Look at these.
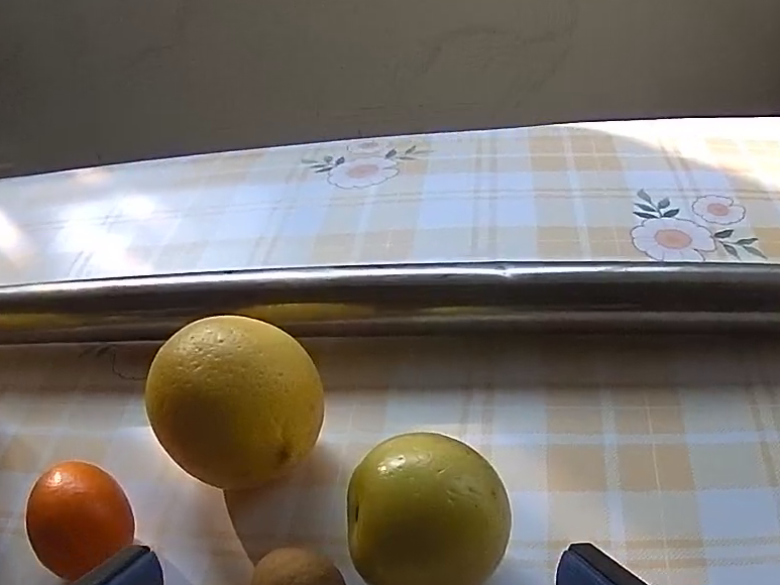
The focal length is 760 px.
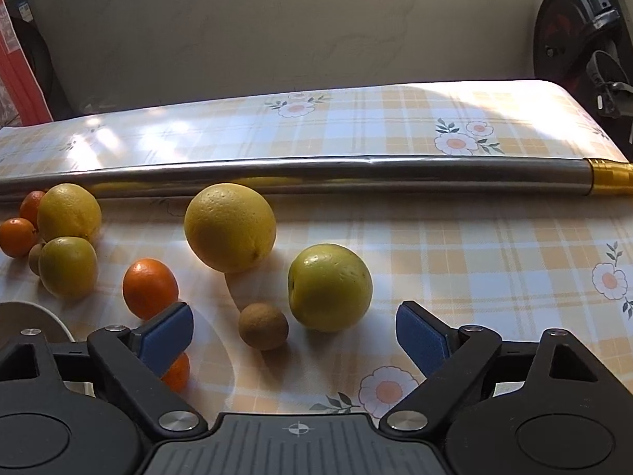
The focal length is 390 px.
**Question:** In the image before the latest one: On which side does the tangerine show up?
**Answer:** left

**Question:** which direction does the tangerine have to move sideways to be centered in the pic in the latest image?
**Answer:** right

